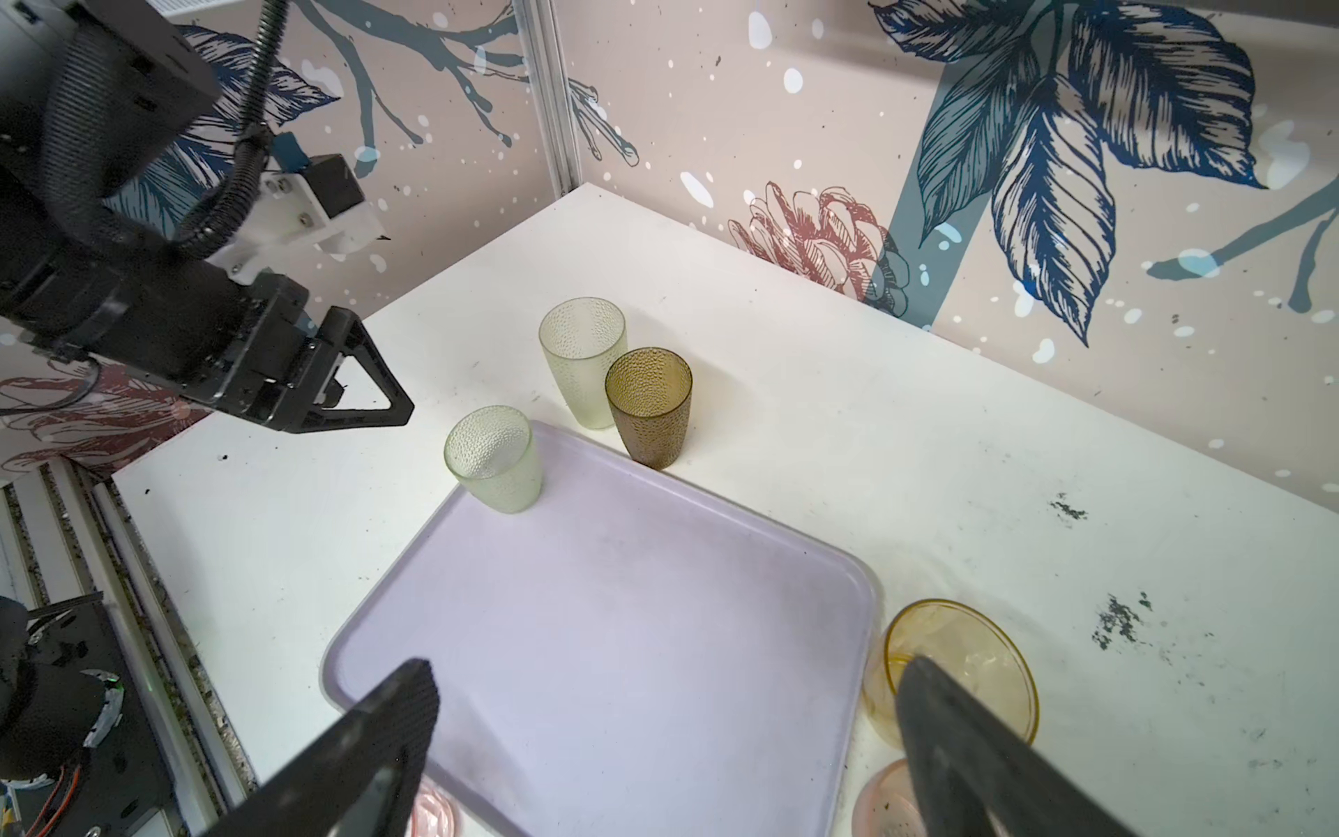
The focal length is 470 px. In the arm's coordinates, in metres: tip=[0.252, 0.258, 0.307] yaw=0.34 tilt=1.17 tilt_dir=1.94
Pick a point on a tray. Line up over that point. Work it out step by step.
Tray: at (639, 632)
Spot straight below the gripper: (684, 787)
Gap right in the picture ≈ -0.034 m
Gap up in the picture ≈ 0.095 m
Picture right, in the arm's axes = (cos(yaw), sin(yaw)) = (cos(0.34), sin(0.34)) = (0.943, 0.333)
Picture up, in the arm's axes = (-sin(yaw), cos(yaw)) = (-0.333, 0.943)
Move = gap right × picture right + gap up × picture up = -0.034 × (0.943, 0.333) + 0.095 × (-0.333, 0.943) = (-0.064, 0.078) m
Goal = tip + move = (0.252, 0.258) + (-0.064, 0.078) = (0.188, 0.336) m
Length of the move = √((-0.064)² + 0.078²) = 0.101 m
Already lined up (within 0.02 m)? 0.101 ≥ 0.02, so no
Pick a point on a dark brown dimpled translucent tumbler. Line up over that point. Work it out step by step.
Dark brown dimpled translucent tumbler: at (648, 381)
Spot straight below the gripper: (684, 787)
Gap right in the picture ≈ -0.026 m
Gap up in the picture ≈ 0.293 m
Picture right, in the arm's axes = (cos(yaw), sin(yaw)) = (cos(0.34), sin(0.34)) = (0.943, 0.333)
Picture up, in the arm's axes = (-sin(yaw), cos(yaw)) = (-0.333, 0.943)
Move = gap right × picture right + gap up × picture up = -0.026 × (0.943, 0.333) + 0.293 × (-0.333, 0.943) = (-0.122, 0.268) m
Goal = tip + move = (0.252, 0.258) + (-0.122, 0.268) = (0.130, 0.526) m
Length of the move = √((-0.122)² + 0.268²) = 0.294 m
Already lined up (within 0.02 m)? 0.294 ≥ 0.02, so no
